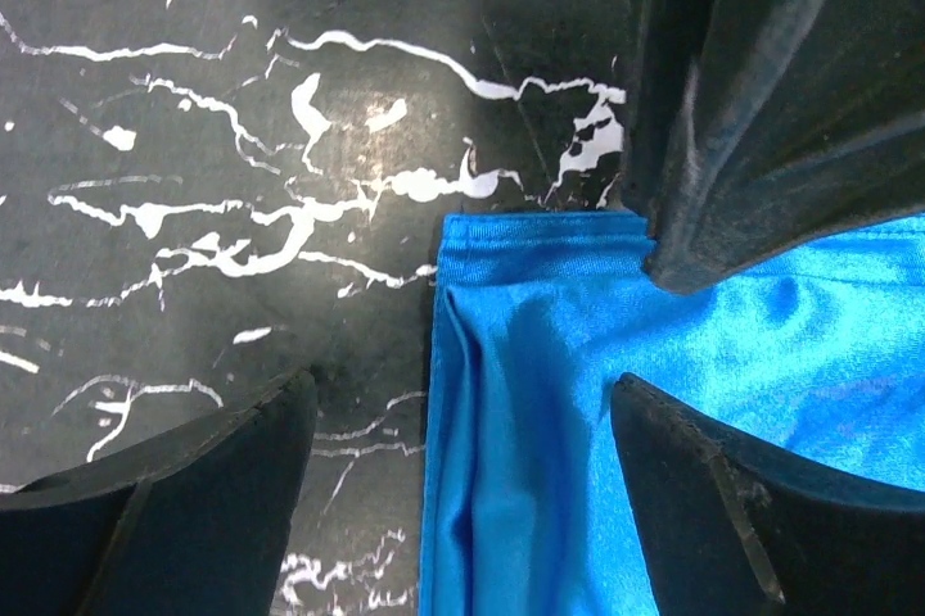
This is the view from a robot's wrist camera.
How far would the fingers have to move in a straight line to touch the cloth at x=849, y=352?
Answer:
It measures 112 mm.
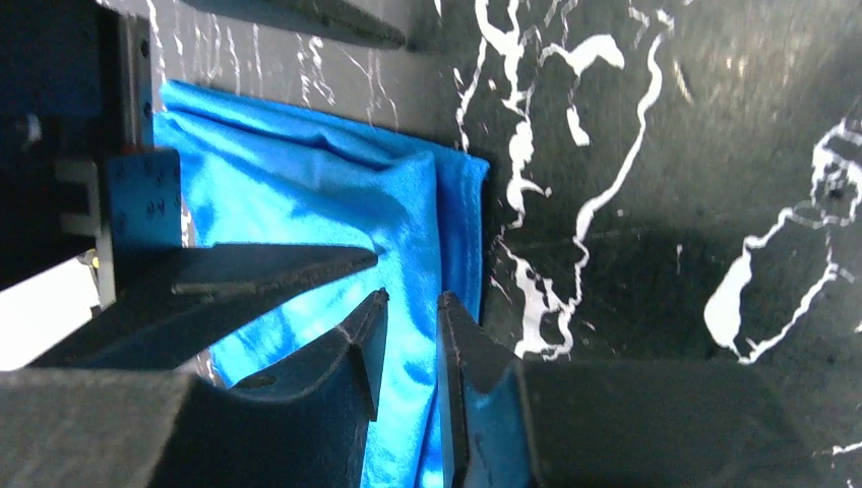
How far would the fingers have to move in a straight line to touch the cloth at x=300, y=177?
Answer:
It measures 101 mm.
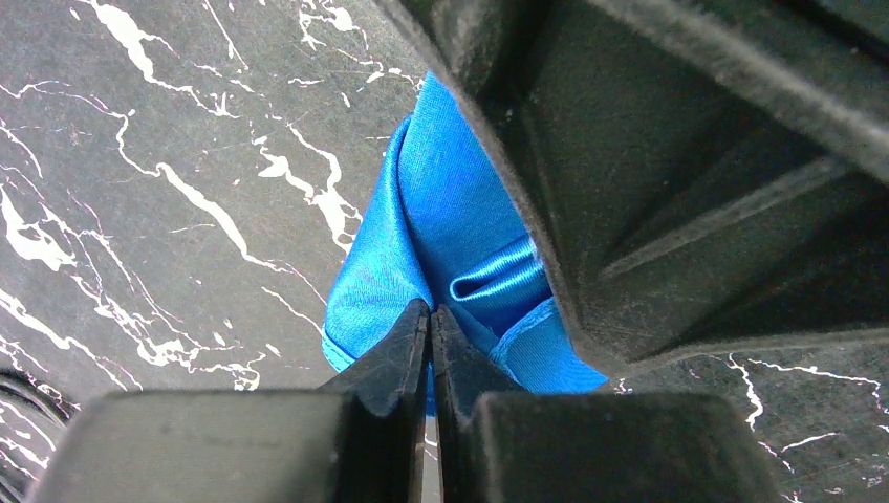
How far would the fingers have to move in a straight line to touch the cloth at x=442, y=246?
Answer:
It measures 22 mm.
